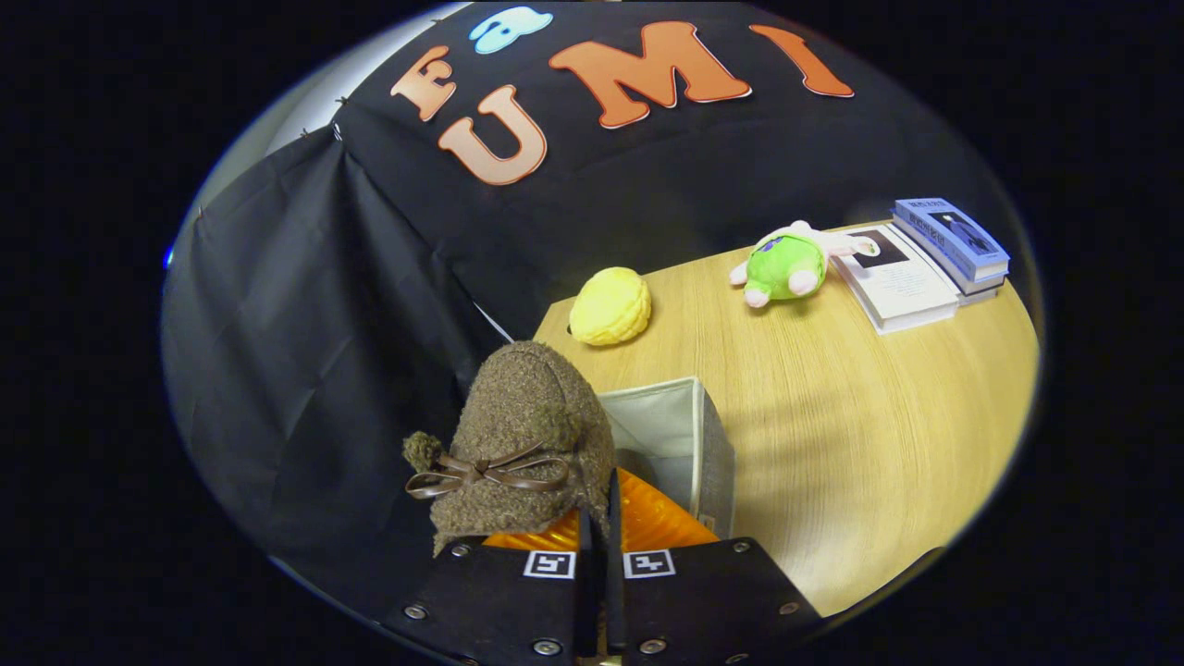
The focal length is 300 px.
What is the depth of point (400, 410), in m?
0.738
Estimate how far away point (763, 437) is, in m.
0.305
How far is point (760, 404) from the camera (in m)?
0.339
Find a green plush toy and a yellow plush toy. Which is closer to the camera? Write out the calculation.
Green plush toy: at (783, 271), depth ≈ 35.9 cm
Yellow plush toy: at (610, 311), depth ≈ 52.1 cm
Comparison: 35.9 < 52.1
Answer: green plush toy
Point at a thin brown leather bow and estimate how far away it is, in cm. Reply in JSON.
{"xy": [499, 474], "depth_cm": 10.9}
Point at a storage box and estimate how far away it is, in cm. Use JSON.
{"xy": [663, 417], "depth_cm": 25.6}
